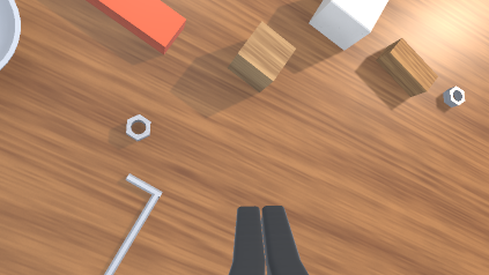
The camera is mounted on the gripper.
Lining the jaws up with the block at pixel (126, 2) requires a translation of eight centimetres to the left and five centimetres up.
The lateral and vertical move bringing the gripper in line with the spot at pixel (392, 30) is fourteen centimetres to the right and two centimetres up.
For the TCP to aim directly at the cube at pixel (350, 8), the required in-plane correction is eight centimetres to the right and five centimetres up.
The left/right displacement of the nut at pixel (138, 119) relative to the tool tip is eight centimetres to the left.
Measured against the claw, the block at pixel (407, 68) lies right.
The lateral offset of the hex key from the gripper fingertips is eight centimetres to the left.
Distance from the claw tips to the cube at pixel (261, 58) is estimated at fifteen centimetres.
